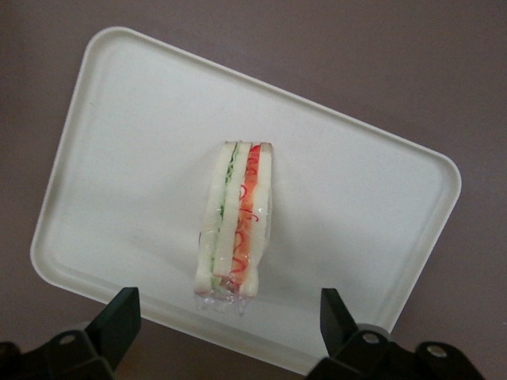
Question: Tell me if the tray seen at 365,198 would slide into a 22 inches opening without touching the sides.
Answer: Yes

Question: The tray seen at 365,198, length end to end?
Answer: 15.1 inches

